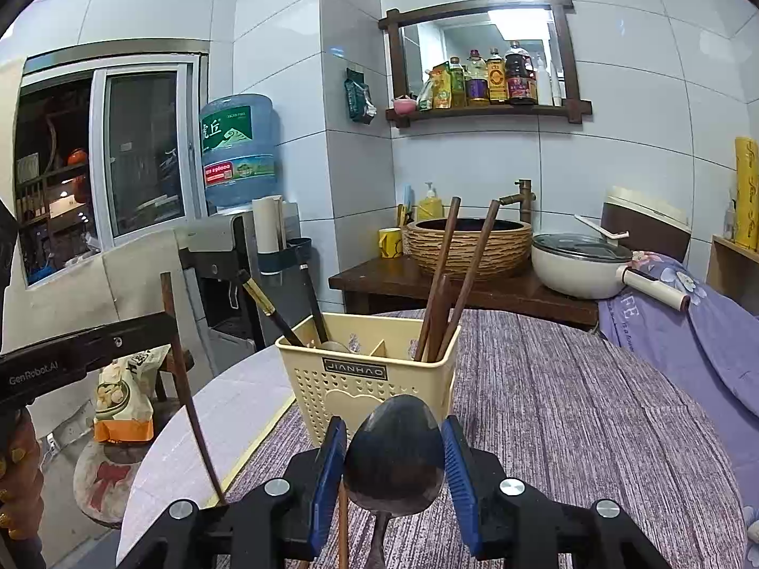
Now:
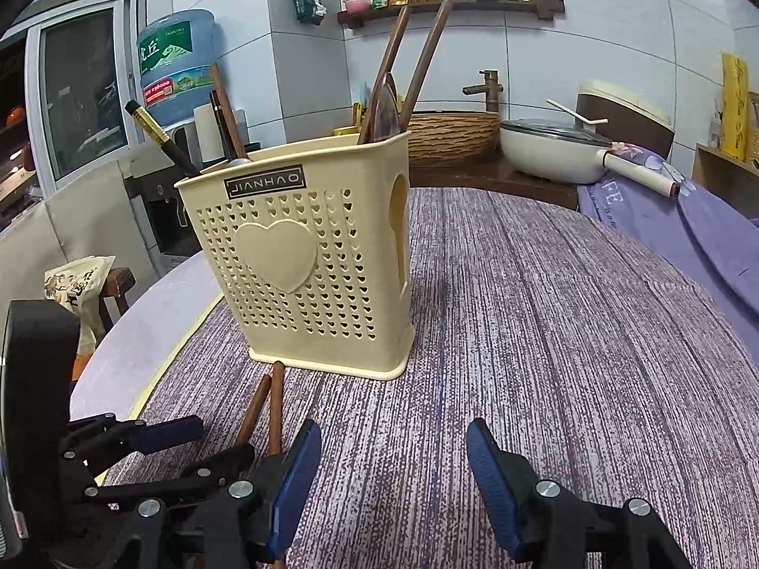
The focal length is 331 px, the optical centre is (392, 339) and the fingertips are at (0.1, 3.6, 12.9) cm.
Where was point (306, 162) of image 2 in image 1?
[390, 365]
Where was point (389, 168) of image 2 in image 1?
[447, 374]
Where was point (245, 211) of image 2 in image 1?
[337, 381]
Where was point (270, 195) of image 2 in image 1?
[359, 378]
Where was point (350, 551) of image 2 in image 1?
out of view
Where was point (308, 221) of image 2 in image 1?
[385, 400]
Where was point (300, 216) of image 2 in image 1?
[380, 396]
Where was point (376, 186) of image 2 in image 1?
[437, 390]
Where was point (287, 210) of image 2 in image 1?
[370, 390]
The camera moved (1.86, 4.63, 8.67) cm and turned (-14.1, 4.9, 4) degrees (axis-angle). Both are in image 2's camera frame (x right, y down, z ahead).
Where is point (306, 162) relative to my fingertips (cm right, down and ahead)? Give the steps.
Match in image 1: (390, 365)
Lens distortion: too large to triangulate
Depth ≈ 13.6 cm
Right of the camera ≈ -4.0 cm
Down from the camera ≈ -8.3 cm
From the fingertips = (right, down, depth) - fingertips = (-4.0, -8.3, 13.6) - (0.1, 3.6, 12.9) = (-4.1, -11.9, 0.7) cm
Would the fingertips close on that exact spot? no
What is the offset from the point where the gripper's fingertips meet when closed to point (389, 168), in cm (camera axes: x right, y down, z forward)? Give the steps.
Match in image 1: (447, 374)
Lens distortion: too large to triangulate
Depth ≈ 14.4 cm
Right of the camera ≈ -0.1 cm
Down from the camera ≈ -8.2 cm
From the fingertips = (right, down, depth) - fingertips = (-0.1, -8.2, 14.4) - (0.1, 3.6, 12.9) = (-0.2, -11.8, 1.5) cm
Would the fingertips close on that exact spot? no
